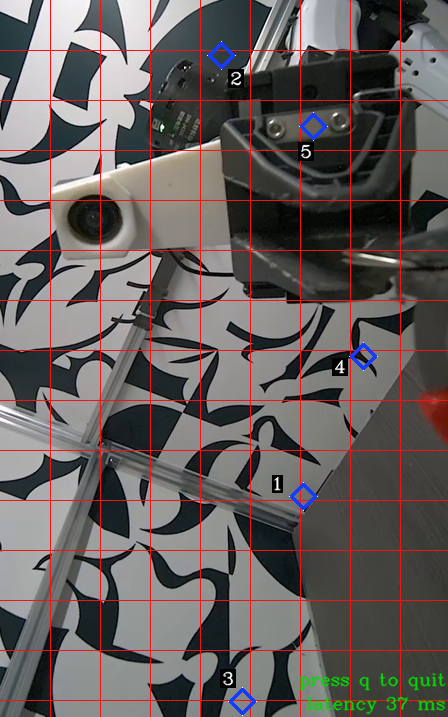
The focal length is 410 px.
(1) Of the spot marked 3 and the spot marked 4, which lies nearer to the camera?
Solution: spot marked 3
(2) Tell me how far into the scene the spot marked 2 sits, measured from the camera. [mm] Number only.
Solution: 602
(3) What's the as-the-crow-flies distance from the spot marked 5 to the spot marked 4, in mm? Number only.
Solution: 760
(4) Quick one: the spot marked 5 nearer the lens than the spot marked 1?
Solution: Yep
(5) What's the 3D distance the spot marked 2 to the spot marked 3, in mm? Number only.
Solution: 980
